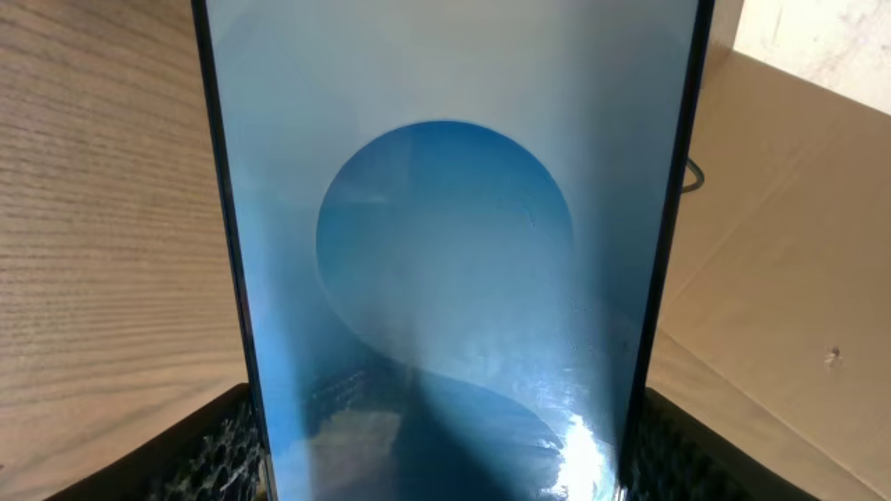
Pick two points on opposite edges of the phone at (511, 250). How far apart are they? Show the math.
Physical size ≈ 7.3 cm
Edges: (230, 250), (667, 250)
Apparent size = 667 − 230 = 437 px
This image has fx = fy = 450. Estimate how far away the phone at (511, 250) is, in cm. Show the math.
Depth = focal length × physical size ÷ apparent size = 450 × 7.3 ÷ 437 = 7.5 cm
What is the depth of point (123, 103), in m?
0.14
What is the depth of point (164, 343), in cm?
21.8
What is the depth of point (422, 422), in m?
0.09
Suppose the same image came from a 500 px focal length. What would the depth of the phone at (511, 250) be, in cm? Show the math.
Depth = focal length × physical size ÷ apparent size = 500 × 7.3 ÷ 437 = 8.4 cm
